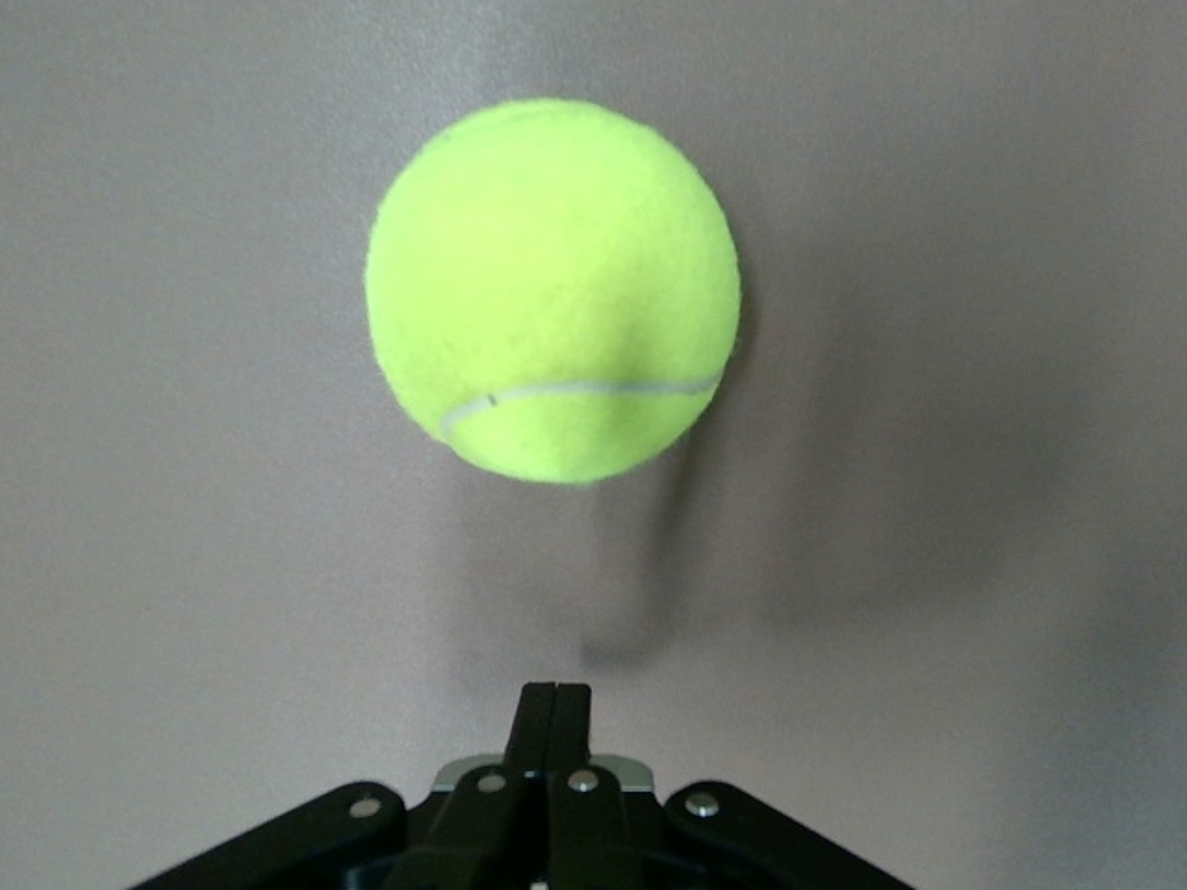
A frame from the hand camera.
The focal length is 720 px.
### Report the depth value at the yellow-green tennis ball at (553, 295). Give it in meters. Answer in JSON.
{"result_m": 0.123}

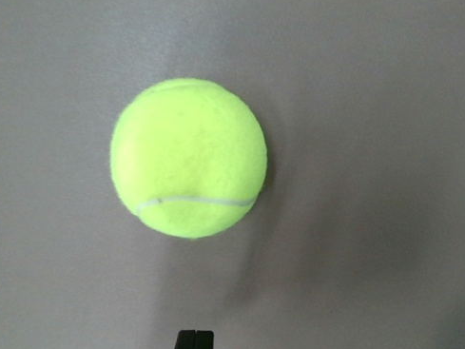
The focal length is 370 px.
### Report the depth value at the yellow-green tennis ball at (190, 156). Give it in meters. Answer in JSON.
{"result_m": 0.127}

